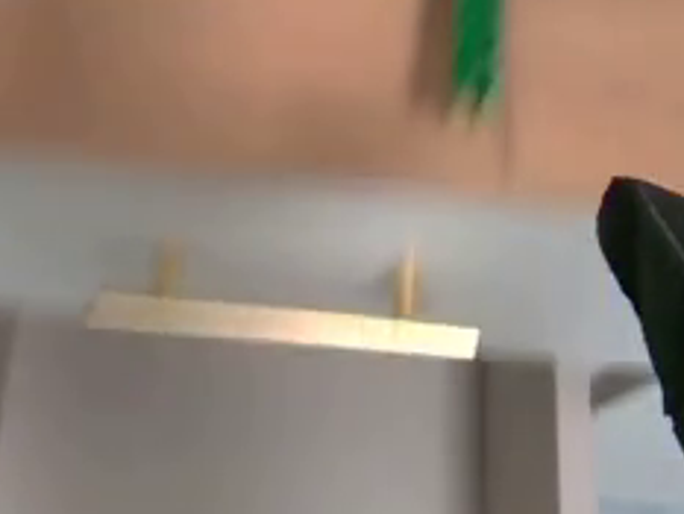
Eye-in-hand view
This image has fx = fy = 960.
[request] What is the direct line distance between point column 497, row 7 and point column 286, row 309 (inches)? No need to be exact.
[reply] Between point column 497, row 7 and point column 286, row 309, the distance is 5 inches.
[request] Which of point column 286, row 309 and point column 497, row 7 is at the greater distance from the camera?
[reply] Between point column 286, row 309 and point column 497, row 7, the more distant from the lens is point column 286, row 309.
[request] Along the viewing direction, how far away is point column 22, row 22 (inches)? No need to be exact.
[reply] The z-distance from the camera to point column 22, row 22 is 10 inches.
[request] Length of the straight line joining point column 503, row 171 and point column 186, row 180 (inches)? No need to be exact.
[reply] From point column 503, row 171 to point column 186, row 180 it is 3 inches.
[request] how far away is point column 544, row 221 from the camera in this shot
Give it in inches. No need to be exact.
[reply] In camera coordinates, point column 544, row 221 has a depth of 10 inches.
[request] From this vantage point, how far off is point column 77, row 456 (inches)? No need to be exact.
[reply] Along the camera's viewing axis, point column 77, row 456 is 23 inches out.
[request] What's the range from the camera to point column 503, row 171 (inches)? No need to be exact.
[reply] The distance from the camera to point column 503, row 171 is 10 inches.
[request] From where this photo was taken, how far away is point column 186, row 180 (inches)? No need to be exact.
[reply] Measured from the camera, point column 186, row 180 is 10 inches away.
